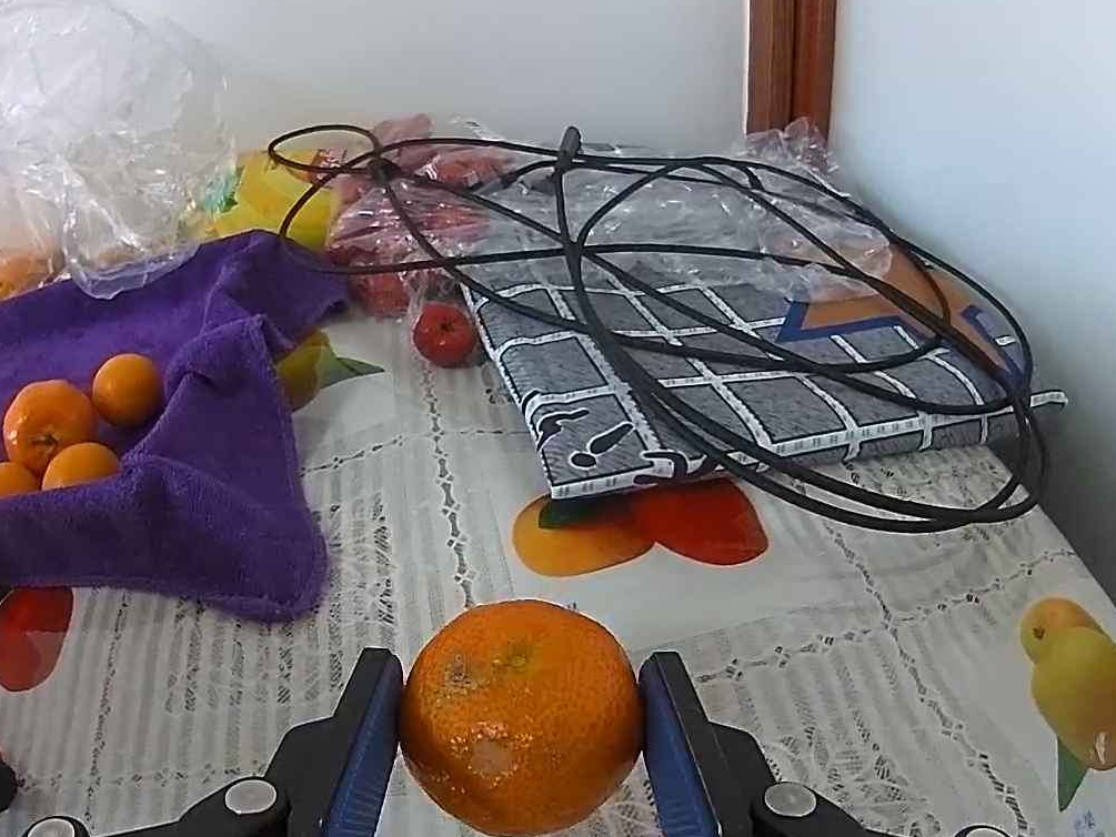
If the robot visits the tangerine at (x=128, y=383) first and then the red fruit at (x=442, y=332), which way does it travel between them, left or right?
Answer: Right
Seen from the camera, does reaching the red fruit at (x=442, y=332) from its left put the hand between the tangerine at (x=128, y=383) and the red fruit at (x=442, y=332)?
Answer: Yes
A caption banner slides in from one edge of the photo. From which edge, top or bottom, must it come to cover the red fruit at (x=442, y=332) before the orange at (x=522, y=708)?
Answer: Top
If someone viewed this photo upside down, would the orange at (x=522, y=708) look higher than the red fruit at (x=442, y=332) to them?
Answer: Yes
